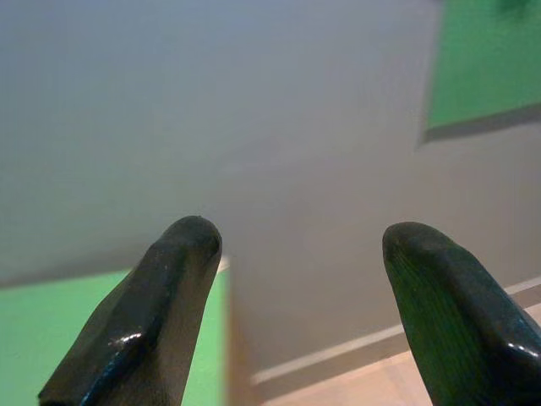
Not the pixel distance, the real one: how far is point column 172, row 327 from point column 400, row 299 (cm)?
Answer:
Around 6.0 cm.
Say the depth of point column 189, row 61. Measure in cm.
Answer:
Around 37.1 cm.
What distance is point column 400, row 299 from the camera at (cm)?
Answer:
Around 9.3 cm.
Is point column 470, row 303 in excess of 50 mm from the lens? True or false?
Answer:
True.
